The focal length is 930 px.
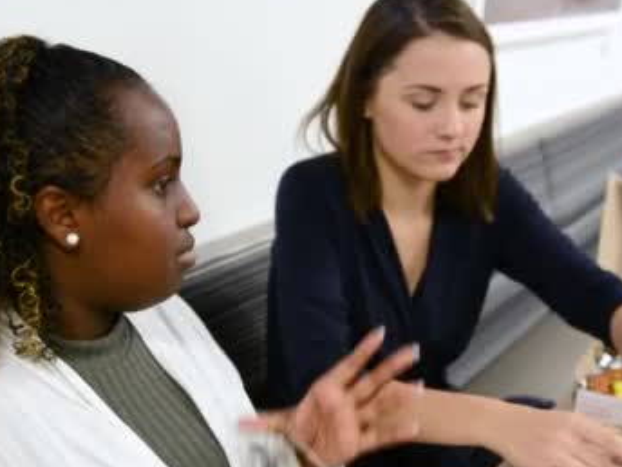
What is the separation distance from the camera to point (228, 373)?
3.87 ft

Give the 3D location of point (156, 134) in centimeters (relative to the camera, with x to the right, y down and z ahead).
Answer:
(-15, -10, 89)

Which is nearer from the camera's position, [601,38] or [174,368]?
[174,368]

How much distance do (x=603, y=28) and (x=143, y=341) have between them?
2.96 metres

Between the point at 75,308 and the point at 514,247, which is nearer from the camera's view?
the point at 75,308

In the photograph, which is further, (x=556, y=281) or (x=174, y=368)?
(x=556, y=281)

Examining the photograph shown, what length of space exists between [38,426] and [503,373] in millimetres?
1776

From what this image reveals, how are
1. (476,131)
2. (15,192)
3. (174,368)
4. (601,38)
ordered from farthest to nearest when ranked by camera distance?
(601,38), (476,131), (174,368), (15,192)

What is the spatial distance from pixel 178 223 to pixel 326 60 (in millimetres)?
1225

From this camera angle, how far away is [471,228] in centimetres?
149

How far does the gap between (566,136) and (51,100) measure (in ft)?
7.83

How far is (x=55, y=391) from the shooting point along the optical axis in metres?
0.89

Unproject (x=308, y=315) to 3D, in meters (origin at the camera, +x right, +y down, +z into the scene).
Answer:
(0.00, 0.12, 1.29)

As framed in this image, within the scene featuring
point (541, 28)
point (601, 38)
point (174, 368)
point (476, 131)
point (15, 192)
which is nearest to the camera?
point (15, 192)

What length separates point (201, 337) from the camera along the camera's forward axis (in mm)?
1174

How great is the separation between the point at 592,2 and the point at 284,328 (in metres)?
2.55

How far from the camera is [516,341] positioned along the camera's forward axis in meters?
2.65

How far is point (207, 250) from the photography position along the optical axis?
5.39 ft

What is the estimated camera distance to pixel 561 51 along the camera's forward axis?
329cm

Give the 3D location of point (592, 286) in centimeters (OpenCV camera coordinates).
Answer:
(42, 8, 141)

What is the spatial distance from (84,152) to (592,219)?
263 cm

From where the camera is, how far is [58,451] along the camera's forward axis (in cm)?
87

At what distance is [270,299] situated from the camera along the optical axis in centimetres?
146
